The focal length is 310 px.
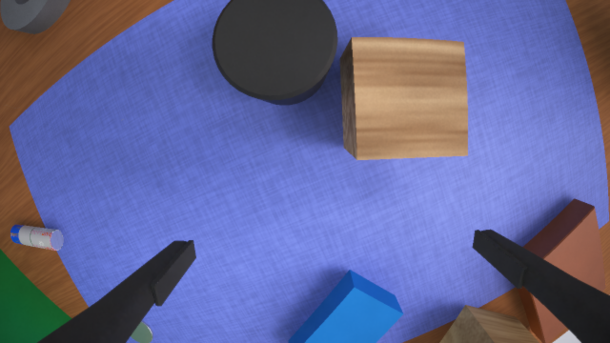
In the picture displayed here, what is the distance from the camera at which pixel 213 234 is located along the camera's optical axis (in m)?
0.163

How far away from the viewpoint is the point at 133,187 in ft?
0.522

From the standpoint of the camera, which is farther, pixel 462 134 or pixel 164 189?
pixel 164 189

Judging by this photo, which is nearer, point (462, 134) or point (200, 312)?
point (462, 134)

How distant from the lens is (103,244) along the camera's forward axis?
0.166m

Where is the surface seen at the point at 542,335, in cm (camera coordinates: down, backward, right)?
(11.5, -15.3, 16.7)

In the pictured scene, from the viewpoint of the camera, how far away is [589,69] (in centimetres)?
14.2

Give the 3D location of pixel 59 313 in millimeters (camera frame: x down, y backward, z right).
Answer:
(112, -174, -192)

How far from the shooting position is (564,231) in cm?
14.3

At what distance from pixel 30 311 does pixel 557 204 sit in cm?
38.2

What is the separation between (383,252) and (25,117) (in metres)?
0.250

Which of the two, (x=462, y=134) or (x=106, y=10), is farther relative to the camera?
(x=106, y=10)

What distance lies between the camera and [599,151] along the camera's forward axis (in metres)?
0.151

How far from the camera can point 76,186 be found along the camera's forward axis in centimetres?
16.0

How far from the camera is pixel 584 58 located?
0.140 metres

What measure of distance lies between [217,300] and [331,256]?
0.073 meters

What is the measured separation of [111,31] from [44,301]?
0.208 meters
